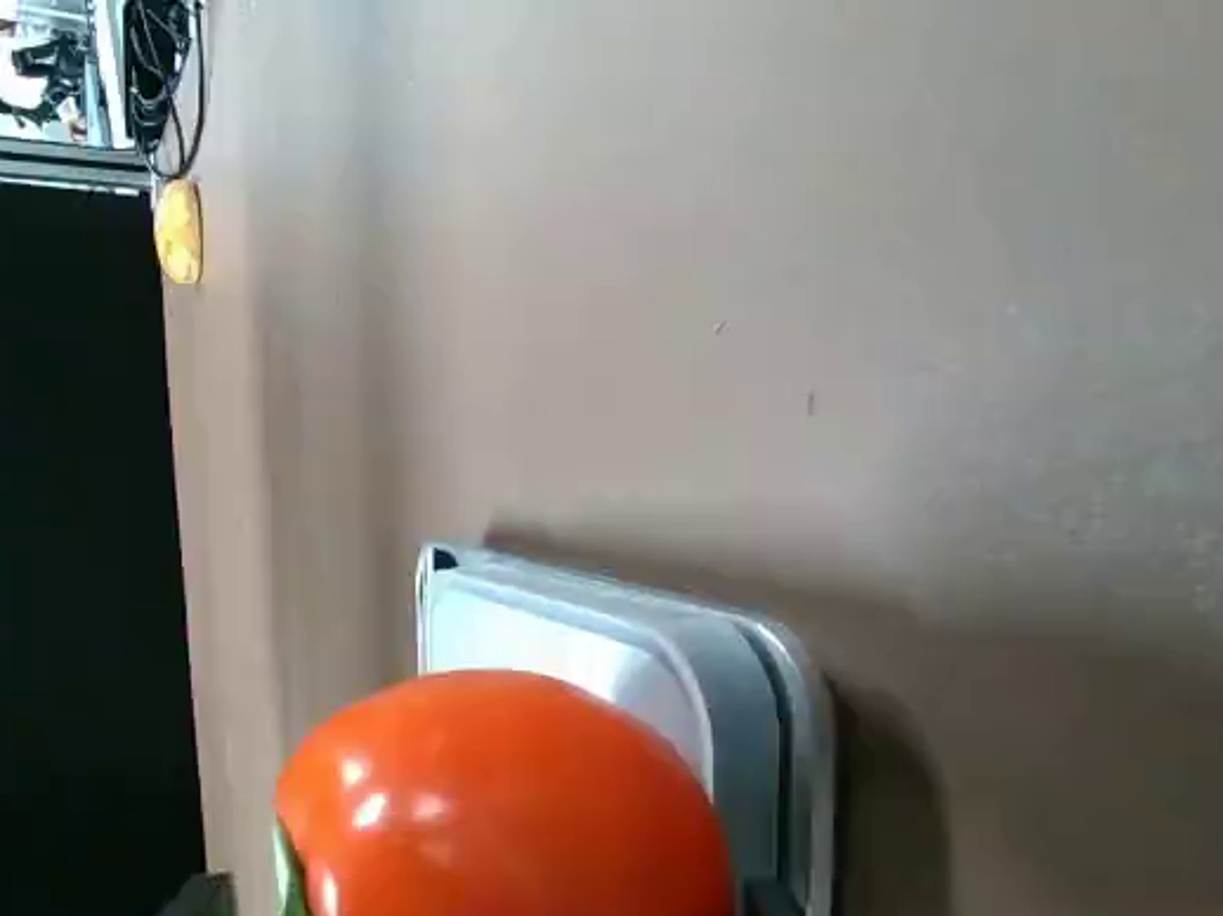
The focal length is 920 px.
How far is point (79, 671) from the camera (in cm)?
103.6
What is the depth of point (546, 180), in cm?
25.6
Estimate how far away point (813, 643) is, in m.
0.18
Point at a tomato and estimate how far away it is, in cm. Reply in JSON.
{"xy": [511, 851], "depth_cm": 11.1}
